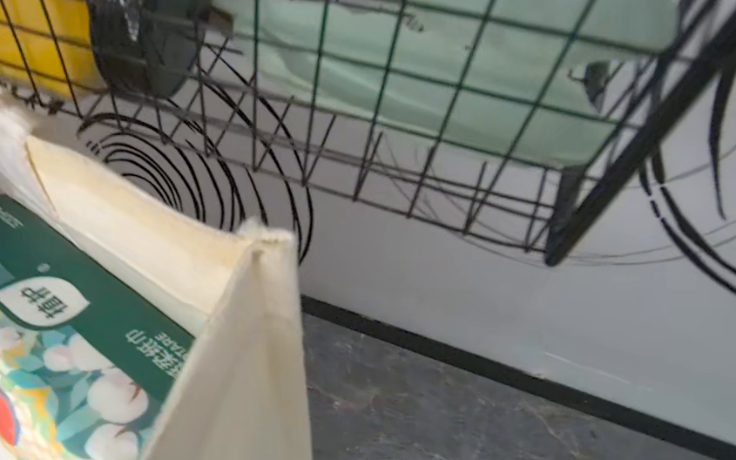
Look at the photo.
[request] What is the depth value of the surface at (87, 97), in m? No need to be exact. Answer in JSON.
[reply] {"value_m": 0.15}
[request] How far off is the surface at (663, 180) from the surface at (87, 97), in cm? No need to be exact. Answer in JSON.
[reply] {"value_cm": 31}
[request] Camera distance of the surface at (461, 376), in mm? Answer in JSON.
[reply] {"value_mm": 459}
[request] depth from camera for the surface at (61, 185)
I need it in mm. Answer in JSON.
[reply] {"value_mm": 145}
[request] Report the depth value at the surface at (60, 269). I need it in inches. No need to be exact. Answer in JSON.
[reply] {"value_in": 6}
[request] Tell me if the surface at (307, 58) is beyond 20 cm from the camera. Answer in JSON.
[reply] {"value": false}
